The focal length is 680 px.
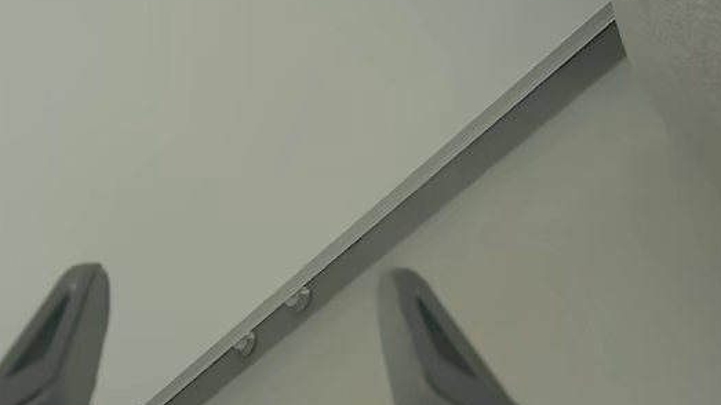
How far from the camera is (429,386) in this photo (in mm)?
85

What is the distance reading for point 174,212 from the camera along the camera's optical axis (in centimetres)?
70.5

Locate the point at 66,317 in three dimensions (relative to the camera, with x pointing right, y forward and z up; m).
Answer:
(-0.041, 0.091, -0.016)

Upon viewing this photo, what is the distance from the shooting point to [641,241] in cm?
63.4

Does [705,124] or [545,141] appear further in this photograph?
[545,141]

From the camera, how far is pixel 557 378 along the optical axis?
61.2 centimetres

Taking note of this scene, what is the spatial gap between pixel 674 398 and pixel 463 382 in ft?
1.708

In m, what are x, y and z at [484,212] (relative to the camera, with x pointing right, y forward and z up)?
(0.129, 0.772, -0.012)

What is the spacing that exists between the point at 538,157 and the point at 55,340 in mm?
720

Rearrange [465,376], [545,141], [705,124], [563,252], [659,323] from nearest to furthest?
[465,376], [705,124], [659,323], [563,252], [545,141]

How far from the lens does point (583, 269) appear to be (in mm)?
656

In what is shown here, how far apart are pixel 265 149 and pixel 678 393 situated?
40.7cm

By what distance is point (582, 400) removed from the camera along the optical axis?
1.926ft

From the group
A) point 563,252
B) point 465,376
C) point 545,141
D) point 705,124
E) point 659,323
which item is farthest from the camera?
point 545,141

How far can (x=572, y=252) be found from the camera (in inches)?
26.48

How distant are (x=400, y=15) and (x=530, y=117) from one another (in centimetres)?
23.0

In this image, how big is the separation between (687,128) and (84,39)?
1.516ft

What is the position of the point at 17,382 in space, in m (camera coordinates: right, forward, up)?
(-0.043, 0.079, -0.023)

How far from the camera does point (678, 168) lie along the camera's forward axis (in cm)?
65.3

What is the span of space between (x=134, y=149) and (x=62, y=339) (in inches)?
23.52

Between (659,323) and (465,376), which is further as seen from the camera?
(659,323)

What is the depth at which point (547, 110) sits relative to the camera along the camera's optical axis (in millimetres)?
796

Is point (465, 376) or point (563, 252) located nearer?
point (465, 376)
